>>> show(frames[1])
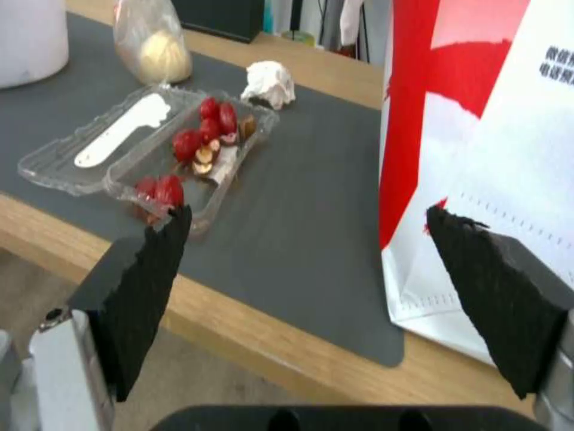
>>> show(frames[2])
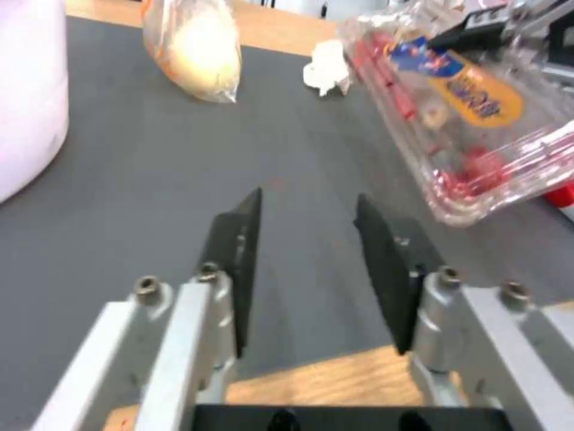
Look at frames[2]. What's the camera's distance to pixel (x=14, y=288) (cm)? 14.2cm, roughly.
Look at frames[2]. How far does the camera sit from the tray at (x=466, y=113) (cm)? It's roughly 19.3cm from the lens.
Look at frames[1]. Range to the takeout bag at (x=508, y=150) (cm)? Maybe 16.2cm.
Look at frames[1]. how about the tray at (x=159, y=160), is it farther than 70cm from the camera No
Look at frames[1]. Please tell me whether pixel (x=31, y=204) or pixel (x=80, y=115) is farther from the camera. Pixel (x=80, y=115).
